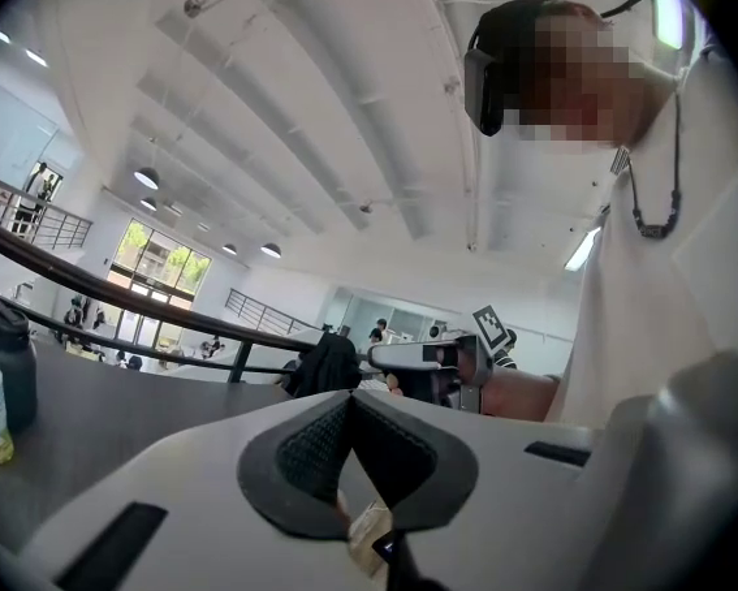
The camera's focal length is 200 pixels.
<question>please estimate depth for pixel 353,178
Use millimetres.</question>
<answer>About 3149 millimetres</answer>
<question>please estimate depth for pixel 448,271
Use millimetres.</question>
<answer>About 3858 millimetres</answer>
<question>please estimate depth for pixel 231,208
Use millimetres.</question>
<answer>About 4519 millimetres</answer>
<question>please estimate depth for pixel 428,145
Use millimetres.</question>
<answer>About 2197 millimetres</answer>
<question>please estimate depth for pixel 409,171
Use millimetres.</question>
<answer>About 2715 millimetres</answer>
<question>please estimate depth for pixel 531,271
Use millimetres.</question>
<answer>About 3212 millimetres</answer>
